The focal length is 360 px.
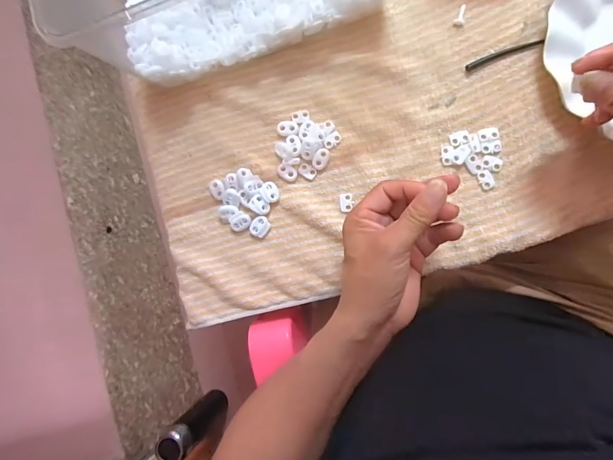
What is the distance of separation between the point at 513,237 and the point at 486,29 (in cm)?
20.7

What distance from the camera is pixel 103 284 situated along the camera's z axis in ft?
3.10

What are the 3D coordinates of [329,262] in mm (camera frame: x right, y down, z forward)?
(23, 33, 369)

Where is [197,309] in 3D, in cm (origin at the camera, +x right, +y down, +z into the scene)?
(-11.5, 8.5, 38.5)

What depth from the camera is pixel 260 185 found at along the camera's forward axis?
376 millimetres

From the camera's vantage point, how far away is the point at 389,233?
267 millimetres

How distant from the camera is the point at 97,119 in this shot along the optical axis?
0.99 meters

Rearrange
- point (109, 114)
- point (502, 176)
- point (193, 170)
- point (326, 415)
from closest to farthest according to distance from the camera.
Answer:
1. point (326, 415)
2. point (502, 176)
3. point (193, 170)
4. point (109, 114)

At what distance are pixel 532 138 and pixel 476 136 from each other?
0.168ft

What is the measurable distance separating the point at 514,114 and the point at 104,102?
104.7 cm

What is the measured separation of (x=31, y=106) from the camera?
1.16 metres

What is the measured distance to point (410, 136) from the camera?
364mm

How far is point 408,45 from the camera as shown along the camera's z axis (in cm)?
37.0

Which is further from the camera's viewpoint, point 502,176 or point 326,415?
point 502,176

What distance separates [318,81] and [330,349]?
271mm

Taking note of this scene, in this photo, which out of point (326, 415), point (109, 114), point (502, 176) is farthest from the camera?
point (109, 114)

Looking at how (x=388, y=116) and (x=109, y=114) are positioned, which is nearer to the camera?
(x=388, y=116)

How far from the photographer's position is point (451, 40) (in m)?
0.36

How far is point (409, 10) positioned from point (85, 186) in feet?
3.14

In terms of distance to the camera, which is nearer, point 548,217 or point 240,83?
point 548,217

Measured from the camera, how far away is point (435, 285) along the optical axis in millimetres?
413

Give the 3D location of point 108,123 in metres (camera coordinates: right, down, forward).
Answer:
(-0.553, -0.297, 1.011)

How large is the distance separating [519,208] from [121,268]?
3.010ft
